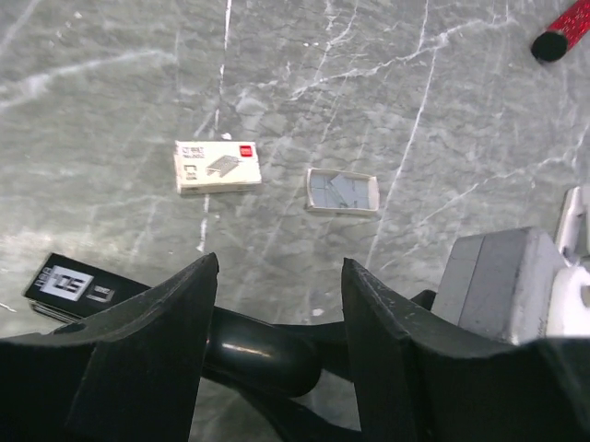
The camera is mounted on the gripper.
The distance between the lens and the point at (171,40) is 27 cm.
Of the point at (277,343) and the point at (206,203), the camera is closer to the point at (277,343).
Between the point at (265,180) and the point at (252,418), the lens is nearest to the point at (252,418).
